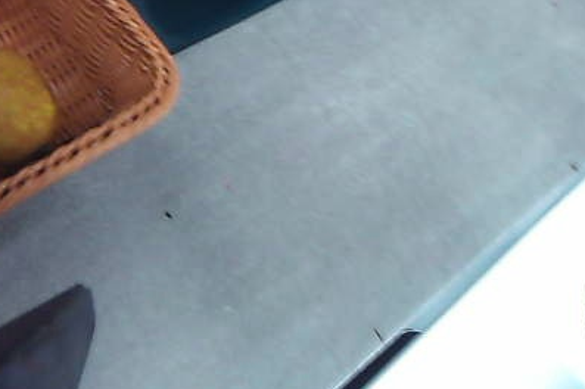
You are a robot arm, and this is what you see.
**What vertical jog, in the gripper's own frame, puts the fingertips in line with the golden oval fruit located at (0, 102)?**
4.0 cm down

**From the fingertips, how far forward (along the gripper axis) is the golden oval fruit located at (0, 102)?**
Approximately 25.1 cm

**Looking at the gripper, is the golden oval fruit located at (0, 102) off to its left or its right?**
Left

